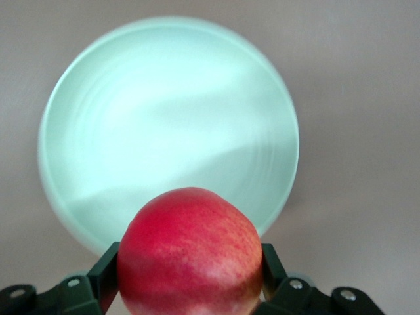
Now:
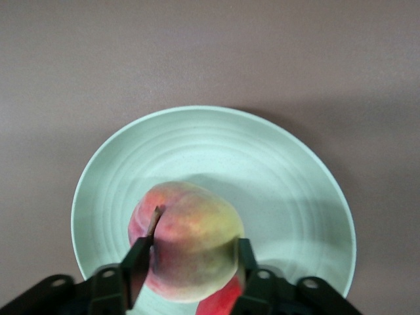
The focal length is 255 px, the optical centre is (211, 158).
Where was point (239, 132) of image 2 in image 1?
[190, 56]
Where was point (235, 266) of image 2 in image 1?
moved
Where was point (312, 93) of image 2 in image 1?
[240, 15]
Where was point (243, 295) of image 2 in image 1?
on the gripper
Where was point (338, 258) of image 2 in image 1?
[287, 144]
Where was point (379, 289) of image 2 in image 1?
[318, 168]
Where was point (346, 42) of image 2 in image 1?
out of view
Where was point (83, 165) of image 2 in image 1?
[38, 119]
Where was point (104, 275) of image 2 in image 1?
on the gripper
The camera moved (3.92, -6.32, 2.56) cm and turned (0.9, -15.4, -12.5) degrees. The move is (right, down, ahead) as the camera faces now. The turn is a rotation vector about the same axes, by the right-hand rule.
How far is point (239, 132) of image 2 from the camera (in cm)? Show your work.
In image 1: (190, 56)
Lens distortion: small
With the camera's turn undone = (190, 56) rotated by (-0.9, 15.4, 12.5) degrees = (281, 63)
Parallax in y = 63 - 132 = -69 px
Pixels from centre = 63 - 158 = -95 px
Depth = (focal length * move down - pixels from centre * move ahead) / parallax = (255 * (-6.32) - (-95) * 2.56) / (-69) = (-1611.6 - (-243.2)) / (-69) = -1368.4 / (-69) = 19.8 cm
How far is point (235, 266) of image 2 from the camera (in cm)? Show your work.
In image 1: it moved, so can't triangulate
Estimated depth: about 15.7 cm
